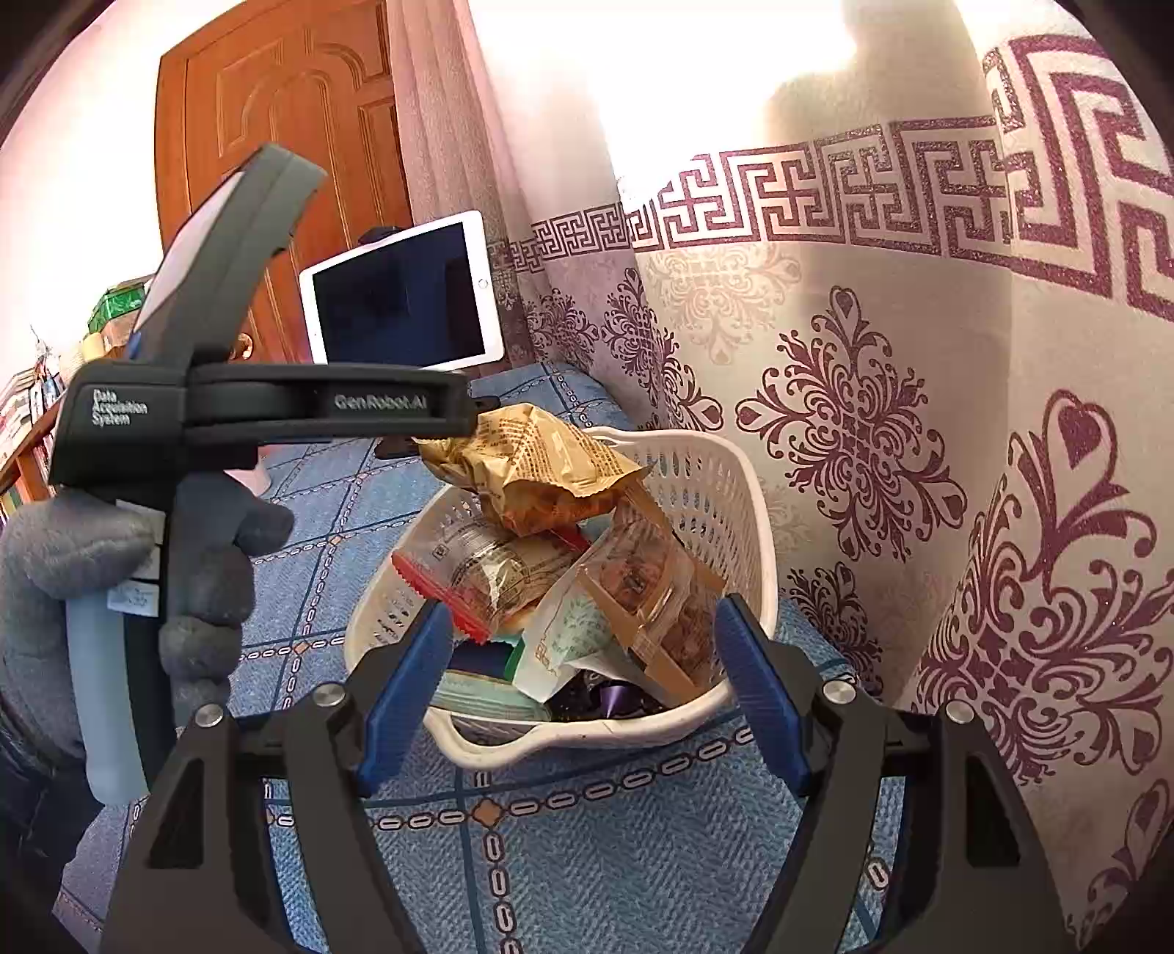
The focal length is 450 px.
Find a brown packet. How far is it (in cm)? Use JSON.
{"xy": [536, 472], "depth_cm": 15.8}
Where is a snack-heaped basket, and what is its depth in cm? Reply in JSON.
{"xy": [703, 481], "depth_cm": 21.9}
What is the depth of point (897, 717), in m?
0.063
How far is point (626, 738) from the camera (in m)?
0.101
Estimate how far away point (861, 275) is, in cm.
14.6
